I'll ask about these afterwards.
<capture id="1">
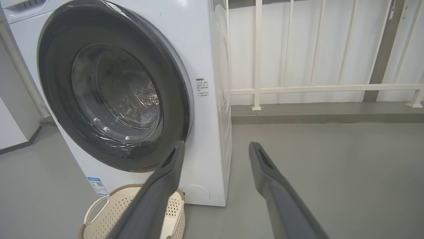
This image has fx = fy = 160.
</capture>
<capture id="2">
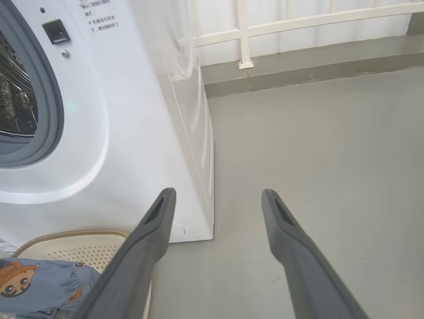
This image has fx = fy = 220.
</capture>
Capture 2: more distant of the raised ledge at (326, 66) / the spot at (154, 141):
The raised ledge at (326, 66)
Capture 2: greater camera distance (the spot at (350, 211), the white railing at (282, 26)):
The white railing at (282, 26)
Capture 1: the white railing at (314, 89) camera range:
1119 millimetres
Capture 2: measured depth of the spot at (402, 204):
466 millimetres
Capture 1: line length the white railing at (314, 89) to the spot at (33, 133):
2406 millimetres
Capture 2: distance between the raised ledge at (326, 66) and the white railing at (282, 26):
257 millimetres
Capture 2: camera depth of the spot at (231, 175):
632 millimetres
